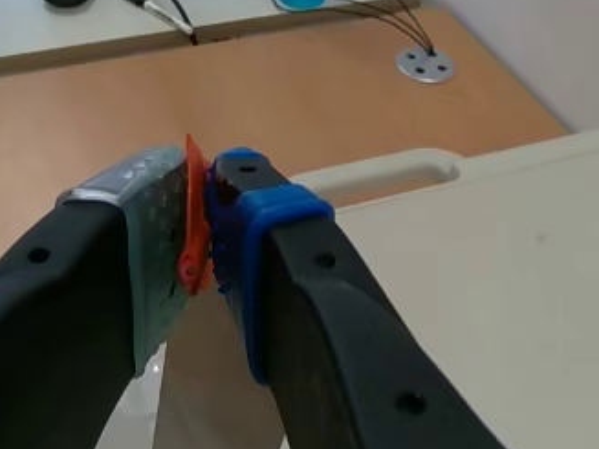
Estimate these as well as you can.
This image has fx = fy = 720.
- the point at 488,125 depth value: 0.832 metres
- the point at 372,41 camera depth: 0.925 metres
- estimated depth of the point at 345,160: 0.775 metres
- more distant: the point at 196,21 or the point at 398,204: The point at 196,21
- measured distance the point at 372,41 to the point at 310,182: 0.530 metres
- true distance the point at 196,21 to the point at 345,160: 0.293 metres
